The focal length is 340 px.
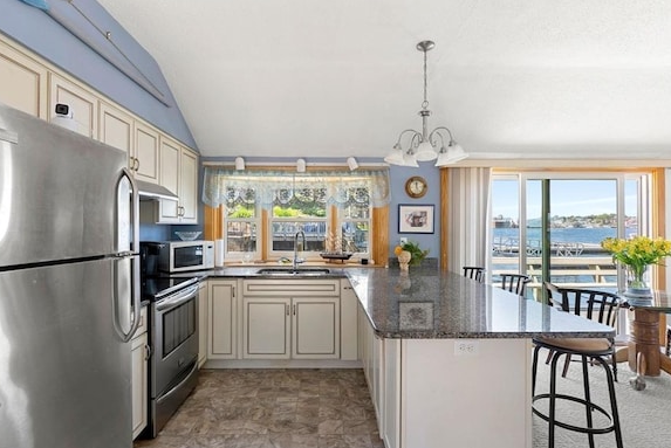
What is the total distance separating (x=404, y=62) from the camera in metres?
2.85

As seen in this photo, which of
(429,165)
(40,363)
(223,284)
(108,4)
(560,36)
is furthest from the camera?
(429,165)

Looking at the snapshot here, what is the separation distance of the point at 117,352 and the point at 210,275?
1.90 m

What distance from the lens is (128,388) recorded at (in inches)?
61.6

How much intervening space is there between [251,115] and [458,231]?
2.63 metres

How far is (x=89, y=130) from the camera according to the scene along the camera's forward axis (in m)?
1.98

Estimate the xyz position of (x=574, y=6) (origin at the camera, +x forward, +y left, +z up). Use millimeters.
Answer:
(2309, -1574, 1436)

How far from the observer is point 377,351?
89.1 inches

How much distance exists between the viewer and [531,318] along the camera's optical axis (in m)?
1.66

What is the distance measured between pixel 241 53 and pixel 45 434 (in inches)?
103

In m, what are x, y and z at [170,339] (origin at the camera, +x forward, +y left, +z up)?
(2.43, 1.20, -0.85)

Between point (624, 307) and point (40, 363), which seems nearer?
point (40, 363)

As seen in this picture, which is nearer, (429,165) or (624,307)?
(624,307)

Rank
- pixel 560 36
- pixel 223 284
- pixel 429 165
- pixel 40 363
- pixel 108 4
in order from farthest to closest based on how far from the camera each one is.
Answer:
1. pixel 429 165
2. pixel 223 284
3. pixel 560 36
4. pixel 108 4
5. pixel 40 363

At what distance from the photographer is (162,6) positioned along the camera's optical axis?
7.39 feet

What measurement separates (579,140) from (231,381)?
4.40 m

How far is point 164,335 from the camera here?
91.9 inches

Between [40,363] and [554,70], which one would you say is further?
[554,70]

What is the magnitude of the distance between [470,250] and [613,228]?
1.91m

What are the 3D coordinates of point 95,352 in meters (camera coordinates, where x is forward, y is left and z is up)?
(1.30, 0.95, -0.51)

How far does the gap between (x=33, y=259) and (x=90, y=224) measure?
0.27 m

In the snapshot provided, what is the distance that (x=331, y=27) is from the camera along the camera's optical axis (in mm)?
2465

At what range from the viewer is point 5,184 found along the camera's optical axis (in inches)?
37.9
